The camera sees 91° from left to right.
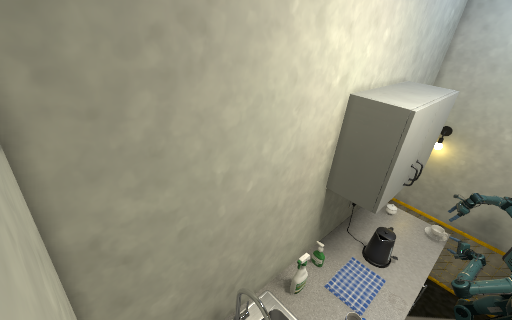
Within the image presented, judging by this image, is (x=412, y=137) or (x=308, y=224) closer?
(x=412, y=137)

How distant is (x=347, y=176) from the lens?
1.36 meters

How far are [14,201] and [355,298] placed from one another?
158.4 cm

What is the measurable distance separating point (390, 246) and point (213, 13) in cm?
162.4

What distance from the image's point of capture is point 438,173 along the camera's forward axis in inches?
93.91

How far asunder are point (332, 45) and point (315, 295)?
129.2cm

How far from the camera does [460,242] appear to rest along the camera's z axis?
1.71 m

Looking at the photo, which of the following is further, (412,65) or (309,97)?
(412,65)

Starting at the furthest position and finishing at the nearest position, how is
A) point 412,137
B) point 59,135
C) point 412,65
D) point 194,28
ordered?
1. point 412,65
2. point 412,137
3. point 194,28
4. point 59,135

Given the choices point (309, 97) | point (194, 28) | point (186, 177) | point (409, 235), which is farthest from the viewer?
point (409, 235)

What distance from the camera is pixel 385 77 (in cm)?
145.0

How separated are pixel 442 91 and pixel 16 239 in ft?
6.17

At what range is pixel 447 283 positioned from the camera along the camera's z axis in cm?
259.6

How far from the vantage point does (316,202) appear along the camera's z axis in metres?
1.49

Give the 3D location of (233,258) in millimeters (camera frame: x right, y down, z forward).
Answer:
(-98, 430, 1109)

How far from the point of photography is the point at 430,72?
2020 mm

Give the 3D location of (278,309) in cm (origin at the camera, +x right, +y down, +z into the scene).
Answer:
(11.9, 79.2, 134.8)

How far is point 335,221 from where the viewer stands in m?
1.89

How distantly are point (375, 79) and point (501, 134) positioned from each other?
1446mm

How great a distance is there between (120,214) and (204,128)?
311 millimetres

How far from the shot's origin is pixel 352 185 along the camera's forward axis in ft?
4.46

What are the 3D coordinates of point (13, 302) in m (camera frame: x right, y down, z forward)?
(-0.166, 0.098, 0.174)

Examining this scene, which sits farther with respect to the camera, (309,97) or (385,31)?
(385,31)
